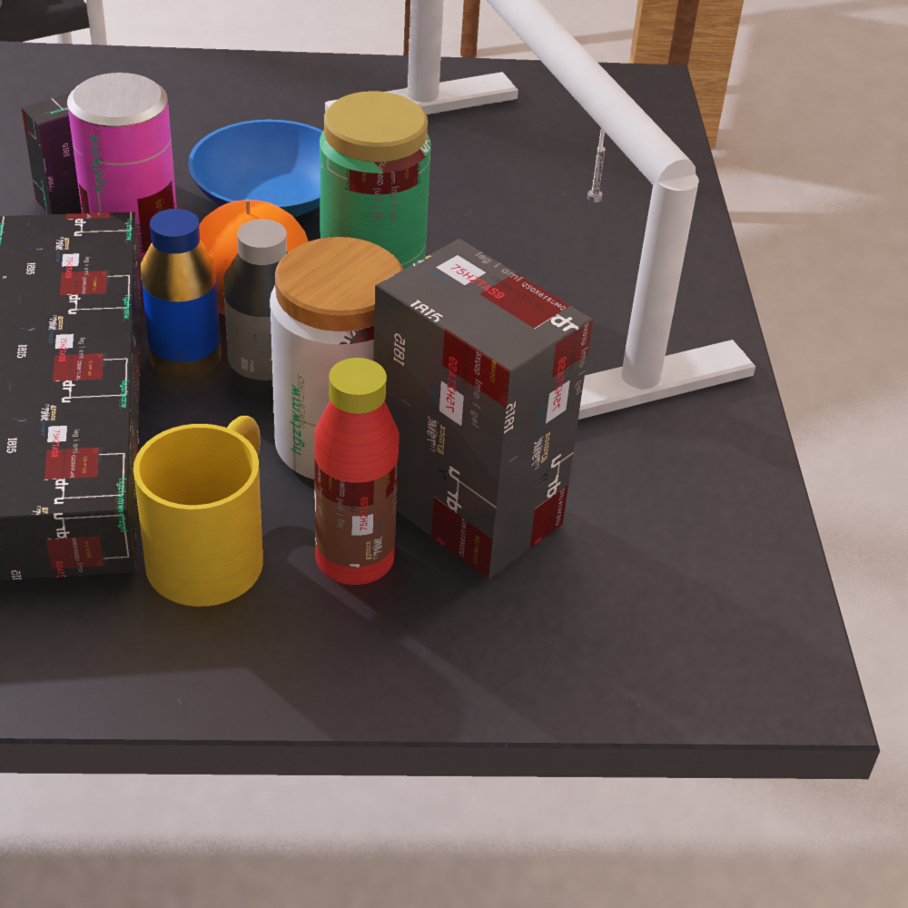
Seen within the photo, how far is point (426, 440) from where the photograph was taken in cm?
86.6

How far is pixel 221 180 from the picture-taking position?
1.161 m

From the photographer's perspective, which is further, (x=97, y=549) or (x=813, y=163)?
(x=813, y=163)

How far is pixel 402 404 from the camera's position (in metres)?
0.865

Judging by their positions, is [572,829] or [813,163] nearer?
[572,829]

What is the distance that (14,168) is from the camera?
1.172 metres

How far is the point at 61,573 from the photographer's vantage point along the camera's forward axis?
2.854 ft

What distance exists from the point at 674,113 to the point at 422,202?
13.26 inches

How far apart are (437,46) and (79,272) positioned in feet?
1.261

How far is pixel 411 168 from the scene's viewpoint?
1014 millimetres

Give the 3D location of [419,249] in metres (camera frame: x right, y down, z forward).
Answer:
(-0.024, -0.143, 1.072)

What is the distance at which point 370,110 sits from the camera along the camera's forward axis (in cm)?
102.4

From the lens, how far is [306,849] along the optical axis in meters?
1.474

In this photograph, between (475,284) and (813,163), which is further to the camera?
(813,163)

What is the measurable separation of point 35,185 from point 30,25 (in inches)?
35.73

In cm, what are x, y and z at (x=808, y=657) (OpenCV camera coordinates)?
(19.9, 11.4, 85.9)

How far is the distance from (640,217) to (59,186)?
1.423ft
